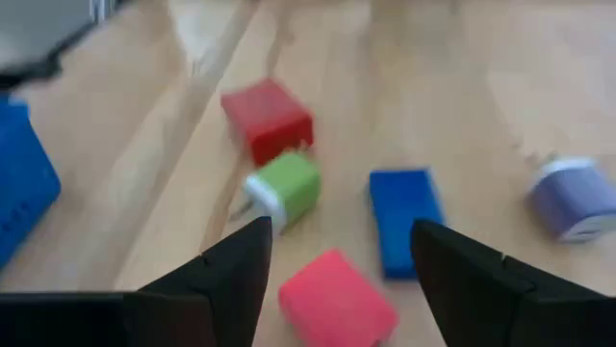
**Question:** Consider two statements: the blue block at [404, 221] is to the right of the red cube at [267, 120], and the blue block at [404, 221] is to the left of the red cube at [267, 120]. Which statement holds, the first claim or the second claim?
**Answer:** the first claim

**Question:** Would a small leftward shift of the gripper, as seen by the wrist camera, take it away from or toward the purple cube at [575, 197]?
**Answer:** away from

**Question:** Seen from the camera, in which direction would pushing the purple cube at [575, 197] sideways first bring it nearer to the blue block at [404, 221]: right or left?
**Answer:** left

